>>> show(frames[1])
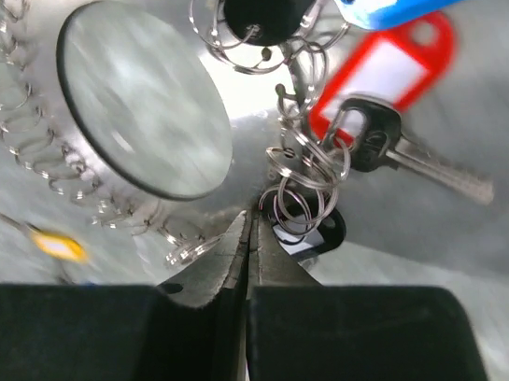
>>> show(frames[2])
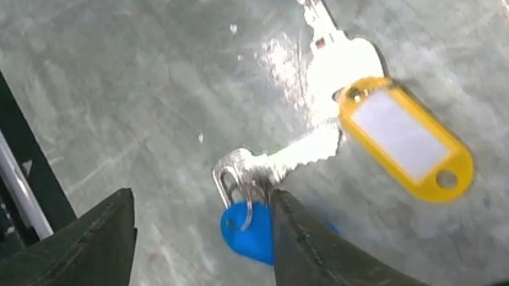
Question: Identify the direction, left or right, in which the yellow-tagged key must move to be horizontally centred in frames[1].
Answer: right

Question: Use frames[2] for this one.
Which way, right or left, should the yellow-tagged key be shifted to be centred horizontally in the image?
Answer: left

